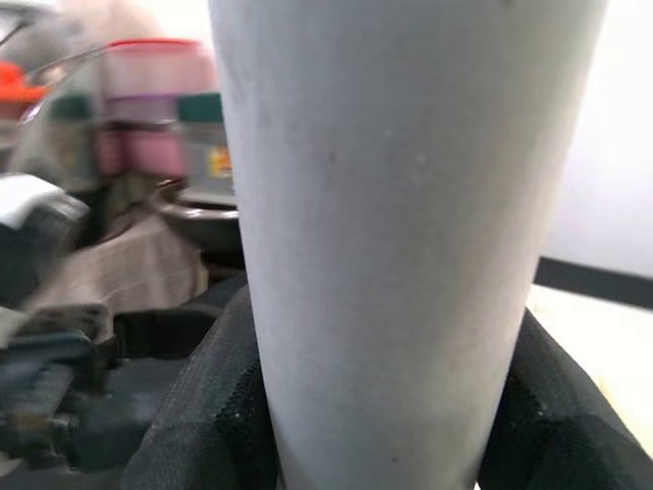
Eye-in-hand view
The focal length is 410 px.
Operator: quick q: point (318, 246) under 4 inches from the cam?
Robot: Yep.
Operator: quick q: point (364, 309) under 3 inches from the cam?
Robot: Yep.
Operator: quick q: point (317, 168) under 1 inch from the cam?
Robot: Nope.
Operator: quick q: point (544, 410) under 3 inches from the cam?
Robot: Yep.
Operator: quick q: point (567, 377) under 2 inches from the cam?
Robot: Nope.
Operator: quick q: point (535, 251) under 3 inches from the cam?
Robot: Yep.
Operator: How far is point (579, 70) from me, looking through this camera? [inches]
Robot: 1.9 inches.
